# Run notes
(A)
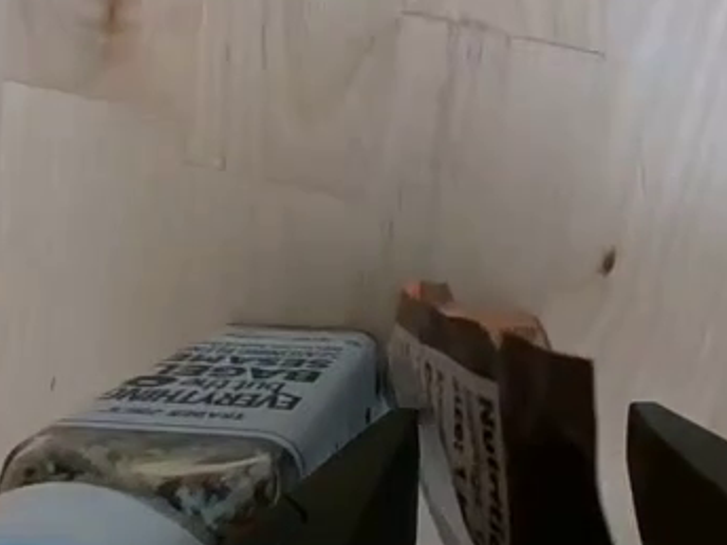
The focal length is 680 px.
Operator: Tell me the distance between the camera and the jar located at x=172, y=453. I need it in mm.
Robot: 93
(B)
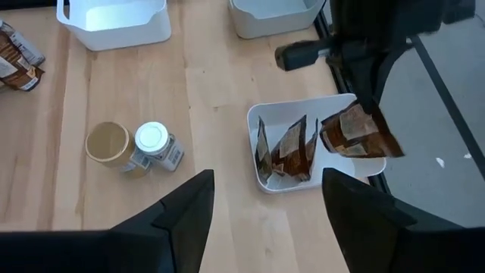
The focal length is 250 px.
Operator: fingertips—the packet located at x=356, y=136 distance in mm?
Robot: 222
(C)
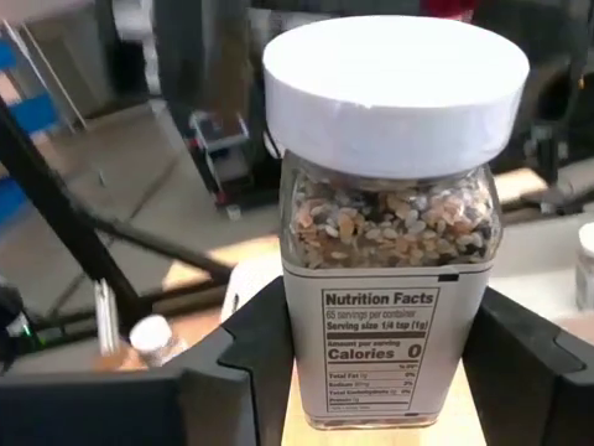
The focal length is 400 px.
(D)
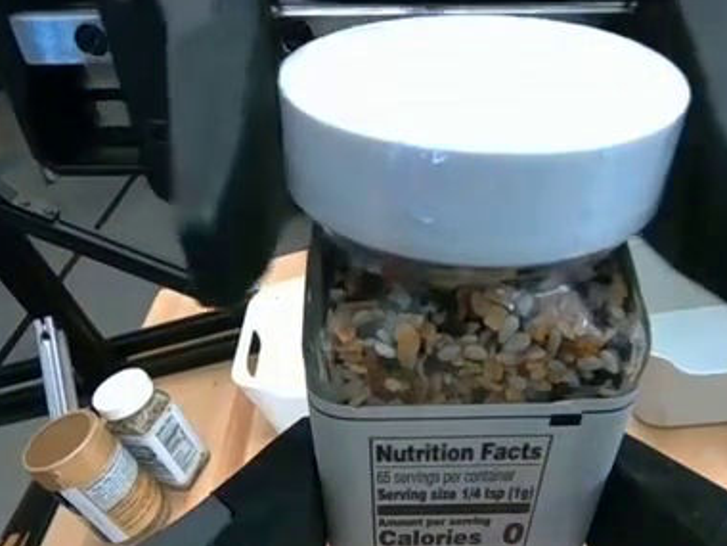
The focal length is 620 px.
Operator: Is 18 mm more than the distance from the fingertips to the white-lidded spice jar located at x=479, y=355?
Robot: no
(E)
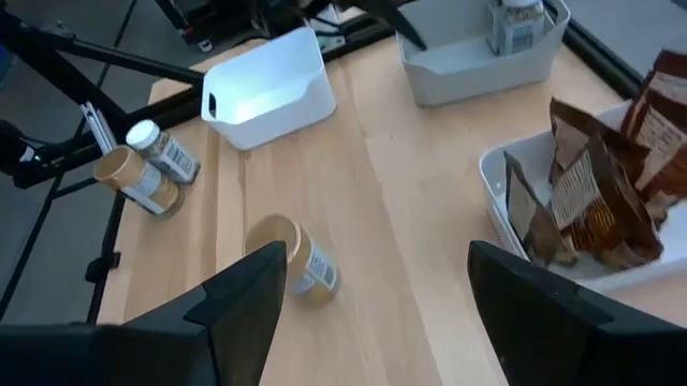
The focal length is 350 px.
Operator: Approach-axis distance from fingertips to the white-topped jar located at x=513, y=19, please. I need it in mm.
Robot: 357
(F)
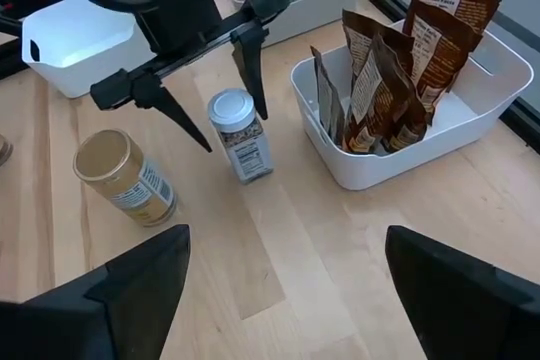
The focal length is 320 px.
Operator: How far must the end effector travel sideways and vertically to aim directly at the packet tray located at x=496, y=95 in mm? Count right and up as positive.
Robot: (234, 23)
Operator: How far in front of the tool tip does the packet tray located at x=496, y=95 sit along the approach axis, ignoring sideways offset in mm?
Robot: 243
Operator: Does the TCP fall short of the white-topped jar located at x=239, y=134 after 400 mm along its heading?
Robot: no
